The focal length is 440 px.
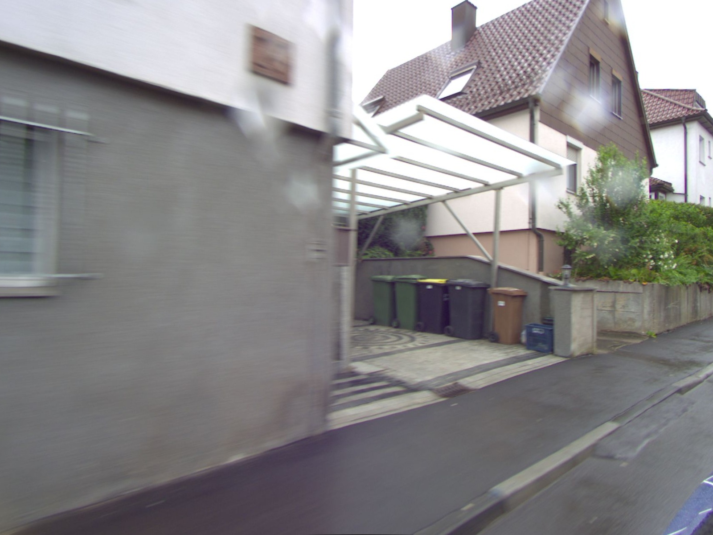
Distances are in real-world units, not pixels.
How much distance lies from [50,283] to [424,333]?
21.8ft

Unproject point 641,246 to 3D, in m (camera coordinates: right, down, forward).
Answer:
(6.57, -0.47, 10.07)

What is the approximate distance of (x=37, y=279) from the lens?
2377 mm

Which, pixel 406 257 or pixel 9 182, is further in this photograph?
pixel 406 257

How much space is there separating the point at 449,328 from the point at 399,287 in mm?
1508

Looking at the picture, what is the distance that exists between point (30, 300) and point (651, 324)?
33.7 ft

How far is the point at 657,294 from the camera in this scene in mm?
8970

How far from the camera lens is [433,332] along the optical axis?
8435 mm

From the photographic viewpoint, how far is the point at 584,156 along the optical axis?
11931mm

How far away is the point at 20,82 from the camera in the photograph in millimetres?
2314

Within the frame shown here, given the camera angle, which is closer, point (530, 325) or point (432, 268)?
point (530, 325)

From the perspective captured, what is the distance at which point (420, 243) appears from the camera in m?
12.3

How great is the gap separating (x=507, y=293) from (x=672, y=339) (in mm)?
4320

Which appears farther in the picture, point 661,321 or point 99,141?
point 661,321

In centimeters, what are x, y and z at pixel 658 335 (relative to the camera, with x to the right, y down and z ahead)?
(599, 130, 869)

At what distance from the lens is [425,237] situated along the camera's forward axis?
40.7 ft

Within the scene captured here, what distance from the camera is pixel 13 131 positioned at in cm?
227

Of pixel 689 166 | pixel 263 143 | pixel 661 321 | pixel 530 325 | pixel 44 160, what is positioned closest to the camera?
pixel 44 160

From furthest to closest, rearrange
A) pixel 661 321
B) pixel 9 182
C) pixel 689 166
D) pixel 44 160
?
pixel 689 166
pixel 661 321
pixel 9 182
pixel 44 160

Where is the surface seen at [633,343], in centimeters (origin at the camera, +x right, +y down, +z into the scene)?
(503, 132, 796)

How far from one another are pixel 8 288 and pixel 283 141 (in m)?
1.91

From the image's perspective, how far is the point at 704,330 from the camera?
9638mm

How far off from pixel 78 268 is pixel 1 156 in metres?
0.69
